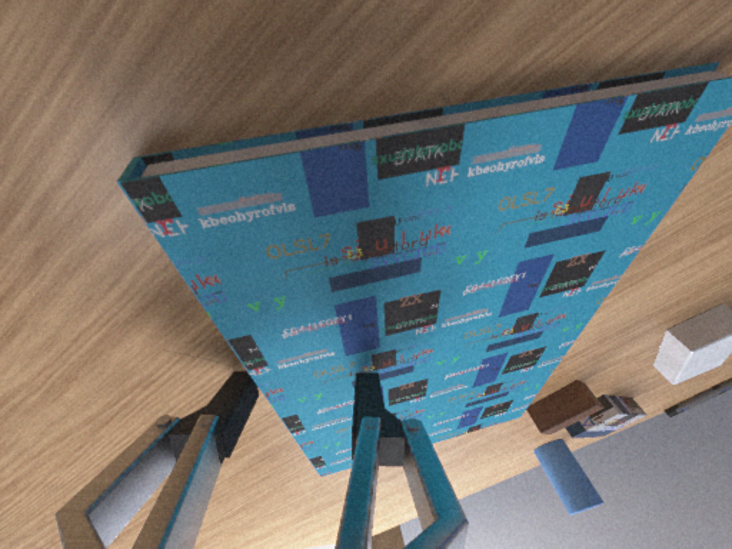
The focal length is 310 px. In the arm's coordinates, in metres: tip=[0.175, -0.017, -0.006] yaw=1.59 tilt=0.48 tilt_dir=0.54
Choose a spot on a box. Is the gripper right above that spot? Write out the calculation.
Box: at (606, 418)
Where the gripper would land: (304, 363)
Error right in the picture ≈ 0.274 m
Error up in the picture ≈ -0.188 m
Picture right, in the arm's axes = (cos(yaw), sin(yaw)) = (cos(1.59), sin(1.59)) = (-0.019, 1.000)
Picture up, in the arm's axes = (-sin(yaw), cos(yaw)) = (-1.000, -0.019)
Move = error right × picture right + error up × picture up = 0.274 × (-0.019, 1.000) + (-0.188) × (-1.000, -0.019) = (0.183, 0.278) m
Goal = tip + move = (0.175, -0.017) + (0.183, 0.278) = (0.358, 0.261) m
Distance to move = √(0.183² + 0.278²) = 0.333 m
Lined up (within 0.02 m)? 0.333 ≥ 0.02, so no
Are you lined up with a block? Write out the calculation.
Block: at (564, 408)
Where the gripper would land: (304, 363)
Error right in the picture ≈ 0.201 m
Error up in the picture ≈ -0.134 m
Picture right, in the arm's axes = (cos(yaw), sin(yaw)) = (cos(1.59), sin(1.59)) = (-0.019, 1.000)
Picture up, in the arm's axes = (-sin(yaw), cos(yaw)) = (-1.000, -0.019)
Move = error right × picture right + error up × picture up = 0.201 × (-0.019, 1.000) + (-0.134) × (-1.000, -0.019) = (0.130, 0.204) m
Goal = tip + move = (0.175, -0.017) + (0.130, 0.204) = (0.305, 0.187) m
Distance to move = √(0.130² + 0.204²) = 0.242 m
Lined up (within 0.02 m)? 0.242 ≥ 0.02, so no
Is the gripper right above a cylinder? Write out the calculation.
Cylinder: at (568, 476)
Where the gripper would land: (304, 363)
Error right in the picture ≈ 0.280 m
Error up in the picture ≈ -0.319 m
Picture right, in the arm's axes = (cos(yaw), sin(yaw)) = (cos(1.59), sin(1.59)) = (-0.019, 1.000)
Picture up, in the arm's axes = (-sin(yaw), cos(yaw)) = (-1.000, -0.019)
Move = error right × picture right + error up × picture up = 0.280 × (-0.019, 1.000) + (-0.319) × (-1.000, -0.019) = (0.314, 0.286) m
Goal = tip + move = (0.175, -0.017) + (0.314, 0.286) = (0.489, 0.269) m
Distance to move = √(0.314² + 0.286²) = 0.425 m
Lined up (within 0.02 m)? 0.425 ≥ 0.02, so no
